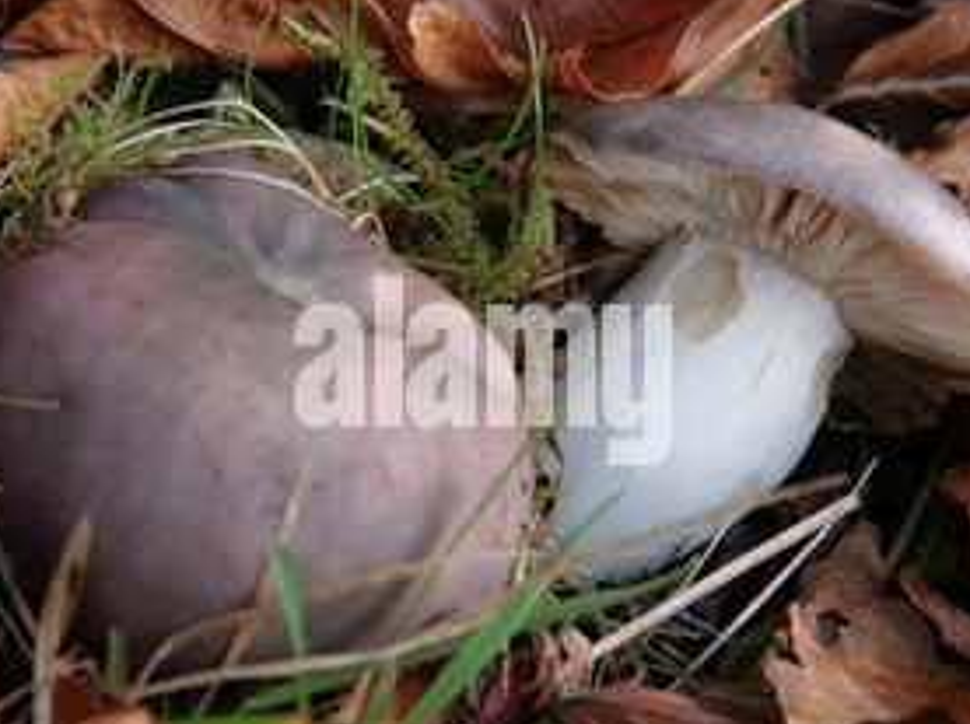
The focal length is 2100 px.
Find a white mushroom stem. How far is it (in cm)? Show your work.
Position in the image: (691, 396)
Edge pixels: (583, 550), (782, 264)
Span in the image = √((782 - 583)² + (550 - 264)²) = 348 px
Physical span ≈ 5.0 cm
Distance = focal length · physical span / span in the image = 2100 · 5.0 / 348 = 30.2 cm
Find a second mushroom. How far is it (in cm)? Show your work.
Position in the image: (758, 302)
Edge pixels: (551, 526), (905, 162)
Span in the image = √((905 - 551)² + (526 - 162)²) = 508 px
Physical span ≈ 7.1 cm
Distance = focal length · physical span / span in the image = 2100 · 7.1 / 508 = 29.4 cm
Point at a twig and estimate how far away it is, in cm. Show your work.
Position in the image: (733, 571)
Edge pixels: (590, 659), (870, 473)
Span in the image = √((870 - 590)² + (659 - 473)²) = 336 px
Physical span ≈ 4.7 cm
Distance = focal length · physical span / span in the image = 2100 · 4.7 / 336 = 29.4 cm
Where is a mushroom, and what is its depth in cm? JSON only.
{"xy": [236, 417], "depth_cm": 23.5}
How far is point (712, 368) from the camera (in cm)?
29.8
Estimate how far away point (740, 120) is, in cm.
27.0
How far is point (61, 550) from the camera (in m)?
0.236
